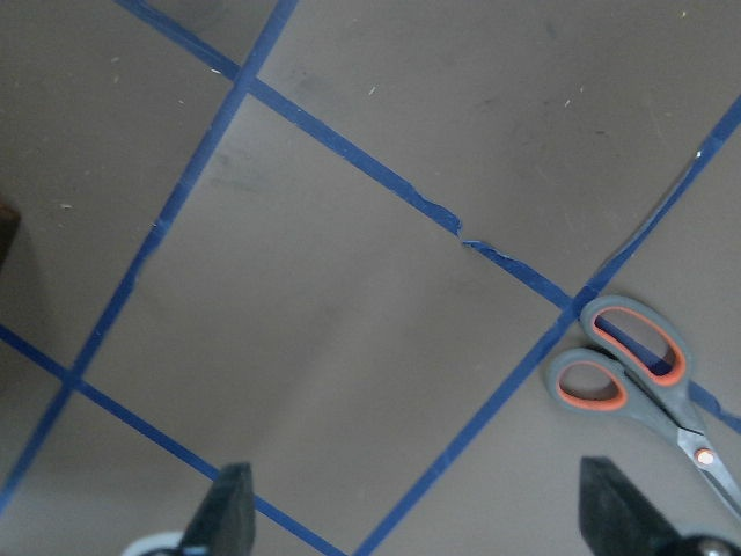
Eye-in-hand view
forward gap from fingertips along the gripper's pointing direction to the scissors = 16.5 centimetres
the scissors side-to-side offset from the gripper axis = Right: 15.3 centimetres
